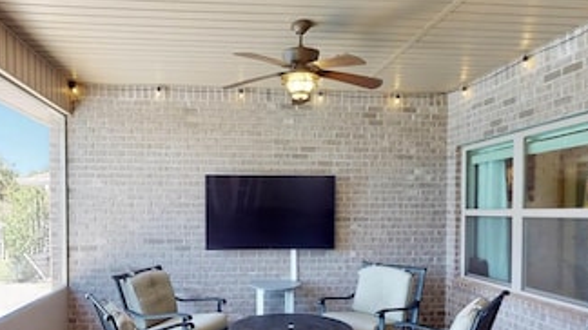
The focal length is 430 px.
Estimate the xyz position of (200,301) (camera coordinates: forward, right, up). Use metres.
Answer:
(4.38, -1.02, -1.48)

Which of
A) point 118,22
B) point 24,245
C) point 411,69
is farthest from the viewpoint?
point 411,69

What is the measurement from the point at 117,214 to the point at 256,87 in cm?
204

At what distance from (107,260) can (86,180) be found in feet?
2.90

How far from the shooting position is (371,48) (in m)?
3.83

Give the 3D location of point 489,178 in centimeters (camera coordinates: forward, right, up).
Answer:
(474, 199, -19)

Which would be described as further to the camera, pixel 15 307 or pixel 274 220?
pixel 274 220

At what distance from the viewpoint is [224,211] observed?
182 inches

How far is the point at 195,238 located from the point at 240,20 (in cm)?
239

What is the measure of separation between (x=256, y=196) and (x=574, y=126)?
9.43 ft

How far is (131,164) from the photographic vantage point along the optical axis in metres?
4.52

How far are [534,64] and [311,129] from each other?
83.2 inches

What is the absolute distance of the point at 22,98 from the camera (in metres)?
3.74

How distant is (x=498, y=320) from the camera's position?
13.7ft

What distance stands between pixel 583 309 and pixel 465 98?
7.96 ft

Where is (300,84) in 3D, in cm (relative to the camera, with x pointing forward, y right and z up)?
(303, 2, 52)

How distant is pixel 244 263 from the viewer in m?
4.64

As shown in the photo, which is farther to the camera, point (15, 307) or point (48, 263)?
point (48, 263)

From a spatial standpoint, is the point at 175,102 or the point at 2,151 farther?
the point at 175,102

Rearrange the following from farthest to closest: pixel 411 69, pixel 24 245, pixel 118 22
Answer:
pixel 411 69 > pixel 24 245 > pixel 118 22

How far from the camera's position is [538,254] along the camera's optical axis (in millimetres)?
3997

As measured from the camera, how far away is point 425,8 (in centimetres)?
317

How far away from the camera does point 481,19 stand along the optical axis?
342 cm
